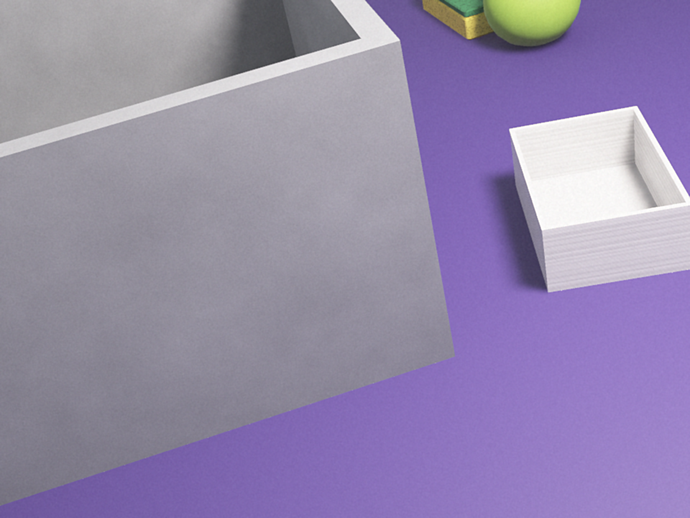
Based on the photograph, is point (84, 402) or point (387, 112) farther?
point (84, 402)

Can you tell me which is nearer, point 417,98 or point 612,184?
point 612,184

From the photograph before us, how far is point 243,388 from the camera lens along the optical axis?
0.470 m

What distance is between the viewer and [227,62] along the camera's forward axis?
0.644 m

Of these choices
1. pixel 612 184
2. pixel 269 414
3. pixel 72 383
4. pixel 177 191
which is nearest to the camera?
pixel 177 191

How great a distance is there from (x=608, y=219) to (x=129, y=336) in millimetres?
241

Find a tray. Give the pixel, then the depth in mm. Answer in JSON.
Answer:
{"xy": [596, 185], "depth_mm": 587}

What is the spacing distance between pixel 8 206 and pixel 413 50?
1.578 feet

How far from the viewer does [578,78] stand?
711mm

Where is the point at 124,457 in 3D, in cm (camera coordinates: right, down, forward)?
(-10.6, 9.5, 47.4)

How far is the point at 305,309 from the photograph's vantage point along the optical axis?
17.93 inches

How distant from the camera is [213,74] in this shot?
2.119 feet

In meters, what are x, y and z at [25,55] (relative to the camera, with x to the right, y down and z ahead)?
(-0.197, -0.125, 0.609)

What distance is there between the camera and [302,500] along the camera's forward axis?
0.436 meters

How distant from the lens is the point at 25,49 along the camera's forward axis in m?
0.607

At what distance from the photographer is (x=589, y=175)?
23.53 inches

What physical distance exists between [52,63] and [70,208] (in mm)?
249

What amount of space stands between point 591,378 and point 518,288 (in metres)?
0.079
